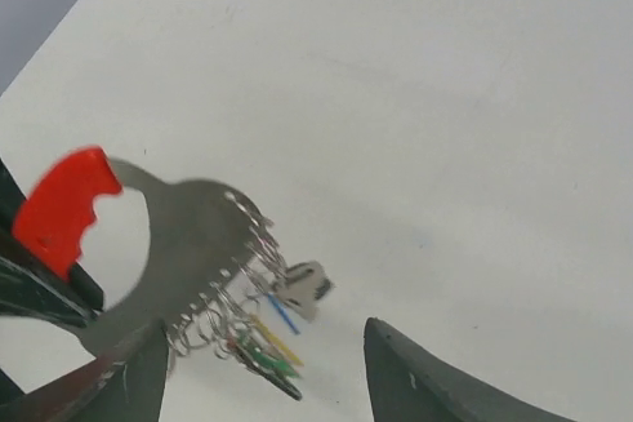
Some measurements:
Would the gripper have to move left or right to meet the red grip?
=> left
Robot self-check: advance 0.05 m in gripper direction; still short of the red grip?
=> Yes.
